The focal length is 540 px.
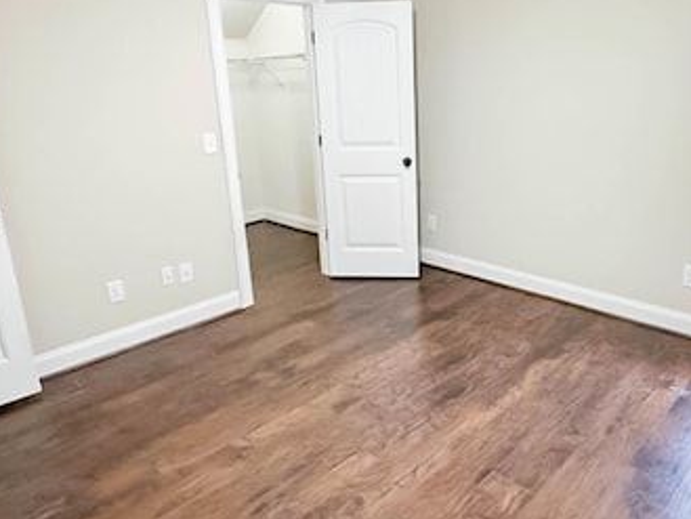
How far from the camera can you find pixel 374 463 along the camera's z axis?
2.26 meters

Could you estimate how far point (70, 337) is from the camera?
327cm

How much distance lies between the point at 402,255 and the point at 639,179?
1827 mm

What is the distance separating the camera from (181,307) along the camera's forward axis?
3.65 metres

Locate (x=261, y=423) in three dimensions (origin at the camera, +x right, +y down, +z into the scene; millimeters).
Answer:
(-356, 736, 2604)

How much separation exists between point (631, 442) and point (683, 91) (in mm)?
1834

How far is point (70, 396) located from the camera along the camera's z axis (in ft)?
9.88

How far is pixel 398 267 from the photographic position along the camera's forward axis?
4225 mm

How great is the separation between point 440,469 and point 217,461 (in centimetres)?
92

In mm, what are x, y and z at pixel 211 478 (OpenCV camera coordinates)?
(-505, 851, 2294)

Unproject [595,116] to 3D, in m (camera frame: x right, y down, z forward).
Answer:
(1.53, -0.87, 3.07)

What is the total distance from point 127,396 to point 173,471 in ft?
2.42

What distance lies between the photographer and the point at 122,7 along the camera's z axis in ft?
10.1

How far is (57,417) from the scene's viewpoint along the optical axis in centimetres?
284

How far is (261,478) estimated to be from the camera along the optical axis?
226cm

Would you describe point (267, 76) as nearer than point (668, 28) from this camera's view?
No

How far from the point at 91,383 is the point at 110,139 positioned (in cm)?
132

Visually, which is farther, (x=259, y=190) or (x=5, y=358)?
(x=259, y=190)

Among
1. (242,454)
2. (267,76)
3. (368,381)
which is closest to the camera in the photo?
(242,454)

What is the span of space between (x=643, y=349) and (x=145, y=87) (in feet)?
10.5

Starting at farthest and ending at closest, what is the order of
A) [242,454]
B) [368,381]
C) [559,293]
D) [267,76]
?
1. [267,76]
2. [559,293]
3. [368,381]
4. [242,454]

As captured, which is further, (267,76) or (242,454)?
(267,76)

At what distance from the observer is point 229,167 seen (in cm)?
367
